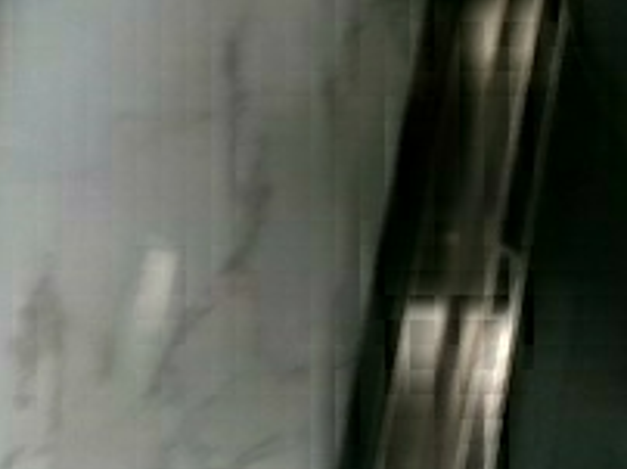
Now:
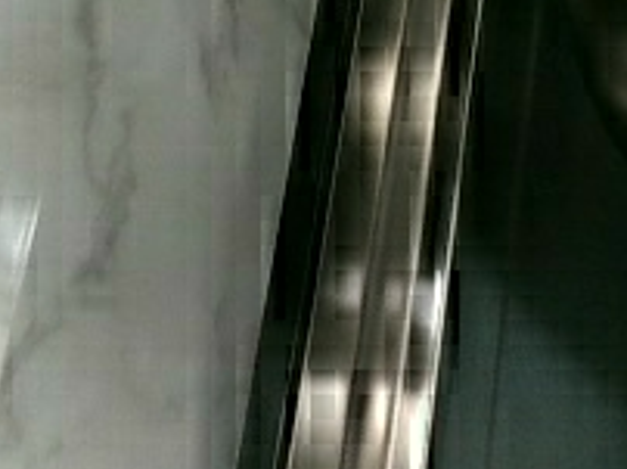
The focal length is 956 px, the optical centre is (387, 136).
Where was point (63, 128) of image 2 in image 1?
[213, 151]
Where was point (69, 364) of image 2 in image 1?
[219, 339]
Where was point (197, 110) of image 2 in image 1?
[319, 132]
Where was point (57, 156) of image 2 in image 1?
[208, 173]
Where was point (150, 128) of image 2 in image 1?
[281, 148]
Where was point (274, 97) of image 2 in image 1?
[385, 118]
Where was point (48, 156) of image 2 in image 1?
[201, 174]
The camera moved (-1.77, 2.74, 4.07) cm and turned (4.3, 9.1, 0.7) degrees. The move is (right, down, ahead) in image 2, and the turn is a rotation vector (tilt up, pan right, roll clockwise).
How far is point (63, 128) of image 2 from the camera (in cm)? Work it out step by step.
Same point in image 1: (213, 151)
Lens distortion: small
Without the rotation = (213, 151) rotated by (-4.3, -9.1, -0.7) degrees = (50, 229)
Shift in y = 229 - 128 = 101 px
Pixels from centre = 229 - 136 = 93 px
Depth = (focal length × move down - pixels from centre × move ahead) / shift = (956 × 2.74 - 93 × 4.07) / 101 = (2619.44 - 378.51) / 101 = 2240.93 / 101 = 22.2 cm
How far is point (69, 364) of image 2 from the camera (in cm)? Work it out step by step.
Same point in image 1: (219, 339)
Lens distortion: small
Without the rotation = (219, 339) rotated by (-4.3, -9.1, -0.7) degrees = (55, 429)
Shift in y = 429 - 364 = 65 px
Pixels from centre = 429 - 136 = 293 px
Depth = (focal length × move down - pixels from centre × move ahead) / shift = (956 × 2.74 - 293 × 4.07) / 65 = (2619.44 - 1192.51) / 65 = 1426.93 / 65 = 22.0 cm
